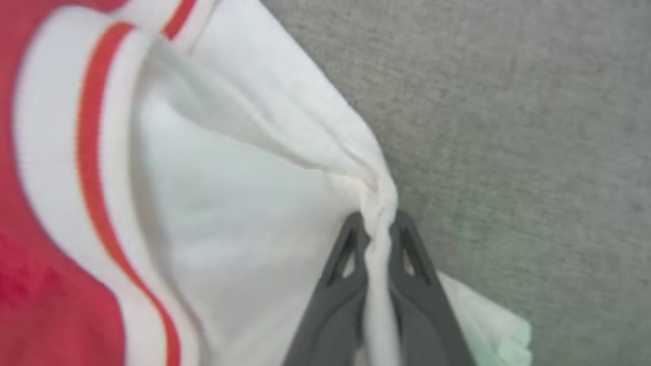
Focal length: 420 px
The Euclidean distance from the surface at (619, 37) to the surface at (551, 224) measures 5.8 cm.
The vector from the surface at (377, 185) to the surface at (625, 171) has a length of 7.2 cm.
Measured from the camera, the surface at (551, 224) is 10.5 cm away.
